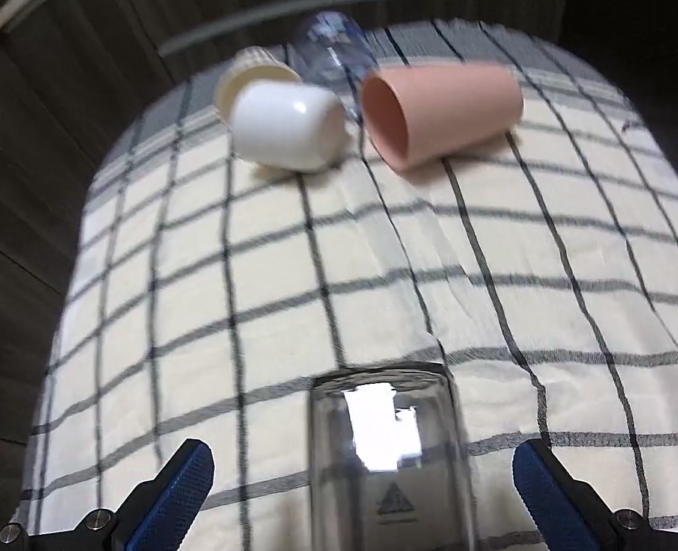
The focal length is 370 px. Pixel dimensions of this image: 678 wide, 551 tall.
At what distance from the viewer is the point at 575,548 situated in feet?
0.177

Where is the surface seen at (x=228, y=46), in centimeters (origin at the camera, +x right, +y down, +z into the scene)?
(-27.6, -58.0, 76.5)

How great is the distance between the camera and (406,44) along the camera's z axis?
36.9 cm

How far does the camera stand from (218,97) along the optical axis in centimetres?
27.6

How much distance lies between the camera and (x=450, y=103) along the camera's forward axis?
0.710 feet

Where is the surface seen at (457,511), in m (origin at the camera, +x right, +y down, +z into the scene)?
(0.057, 0.112, 0.146)

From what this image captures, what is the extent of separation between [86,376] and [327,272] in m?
0.198

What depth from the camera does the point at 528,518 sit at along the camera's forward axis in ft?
0.446

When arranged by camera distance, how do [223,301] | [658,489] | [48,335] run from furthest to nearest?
[48,335] > [223,301] > [658,489]

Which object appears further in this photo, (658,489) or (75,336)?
(75,336)

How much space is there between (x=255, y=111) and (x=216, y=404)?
191 millimetres

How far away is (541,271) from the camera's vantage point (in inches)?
8.09

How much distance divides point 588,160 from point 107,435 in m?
0.419

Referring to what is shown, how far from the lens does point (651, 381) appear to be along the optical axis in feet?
0.506

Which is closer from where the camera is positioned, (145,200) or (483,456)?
(483,456)

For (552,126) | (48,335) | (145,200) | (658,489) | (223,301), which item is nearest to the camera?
(658,489)

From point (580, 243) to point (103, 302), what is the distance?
35.5 cm

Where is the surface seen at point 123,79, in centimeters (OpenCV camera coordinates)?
(-57.3, -54.8, 76.8)

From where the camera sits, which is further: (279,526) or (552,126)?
(552,126)

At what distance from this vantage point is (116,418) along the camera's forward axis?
0.203 m

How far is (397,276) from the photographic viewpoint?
219 millimetres

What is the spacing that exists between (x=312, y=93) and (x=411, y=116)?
72 mm
